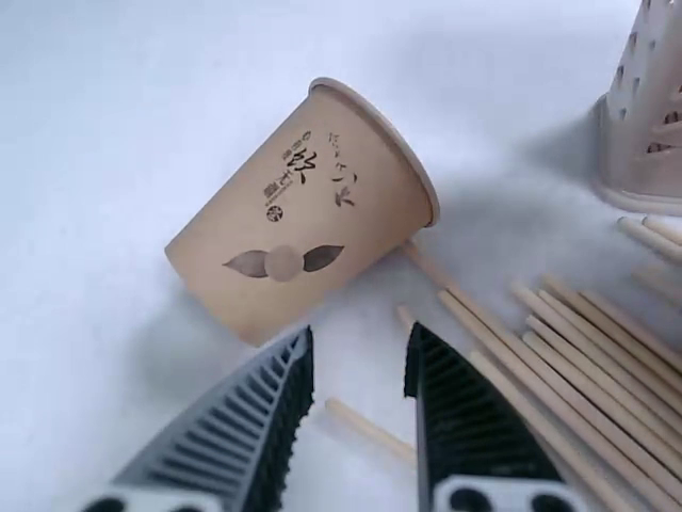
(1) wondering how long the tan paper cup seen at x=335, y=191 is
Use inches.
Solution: 3.0 inches
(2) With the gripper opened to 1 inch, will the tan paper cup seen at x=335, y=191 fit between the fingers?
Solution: nope
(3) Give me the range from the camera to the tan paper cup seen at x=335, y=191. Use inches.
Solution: 5.7 inches
